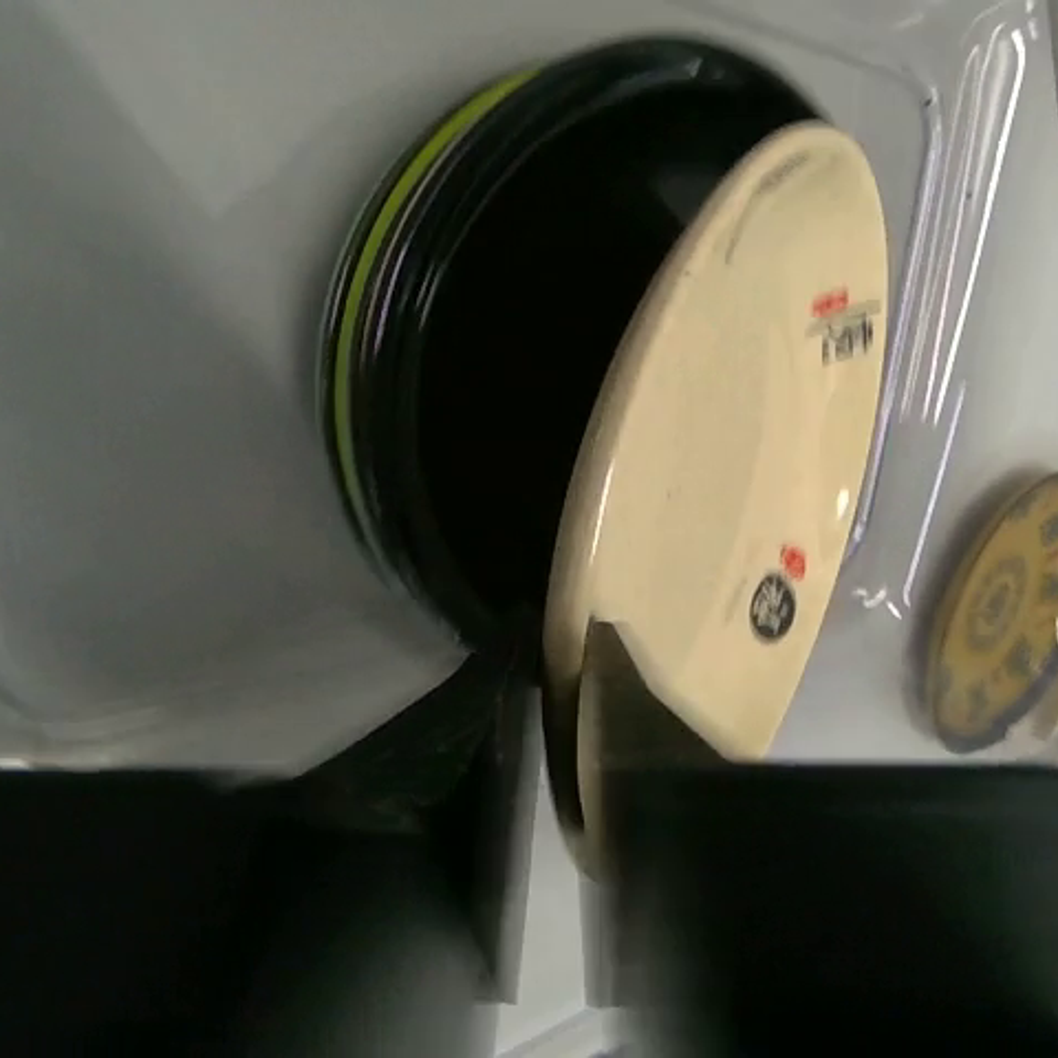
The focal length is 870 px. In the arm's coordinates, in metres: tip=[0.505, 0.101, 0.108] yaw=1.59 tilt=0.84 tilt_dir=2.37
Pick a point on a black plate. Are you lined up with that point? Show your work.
Black plate: pixel (483, 375)
Where the gripper would land if it went straight down: (425, 557)
Offset right in the picture ≈ 0.017 m
Offset up in the picture ≈ 0.037 m
Picture right, in the arm's axes = (cos(yaw), sin(yaw)) = (cos(1.59), sin(1.59)) = (-0.019, 1.000)
Picture up, in the arm's axes = (-sin(yaw), cos(yaw)) = (-1.000, -0.019)
Move = offset right × picture right + offset up × picture up = 0.017 × (-0.019, 1.000) + 0.037 × (-1.000, -0.019) = (-0.037, 0.016) m
Goal = tip + move = (0.505, 0.101) + (-0.037, 0.016) = (0.468, 0.117) m
Distance to move = √((-0.037)² + 0.016²) = 0.040 m
Lined up (within 0.02 m)? 0.040 ≥ 0.02, so no
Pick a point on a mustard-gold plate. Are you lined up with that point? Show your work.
Mustard-gold plate: pixel (1012, 607)
Where the gripper would land if it went straight down: (425, 557)
Offset right in the picture ≈ 0.349 m
Offset up in the picture ≈ -0.116 m
Picture right, in the arm's axes = (cos(yaw), sin(yaw)) = (cos(1.59), sin(1.59)) = (-0.019, 1.000)
Picture up, in the arm's axes = (-sin(yaw), cos(yaw)) = (-1.000, -0.019)
Move = offset right × picture right + offset up × picture up = 0.349 × (-0.019, 1.000) + (-0.116) × (-1.000, -0.019) = (0.109, 0.351) m
Goal = tip + move = (0.505, 0.101) + (0.109, 0.351) = (0.614, 0.452) m
Distance to move = √(0.109² + 0.351²) = 0.368 m
Lined up (within 0.02 m)? 0.368 ≥ 0.02, so no
